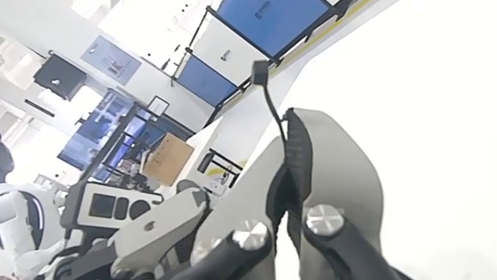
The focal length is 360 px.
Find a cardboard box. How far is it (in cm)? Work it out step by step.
Position in the image: (167, 161)
Edges: (156, 179), (179, 139)
Apparent size = sqrt((179 - 156)^2 + (179 - 139)^2) = 46 px
True size: about 22.0 cm
Depth = focal length * true size / apparent size = 360 * 22.0 / 46 = 172.2 cm
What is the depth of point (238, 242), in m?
0.09
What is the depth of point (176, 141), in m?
1.76
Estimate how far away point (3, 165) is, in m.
1.58
